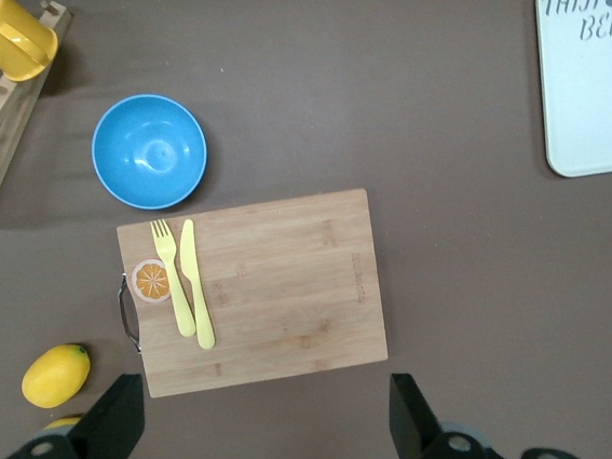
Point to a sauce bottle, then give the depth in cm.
no sauce bottle in view
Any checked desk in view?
no
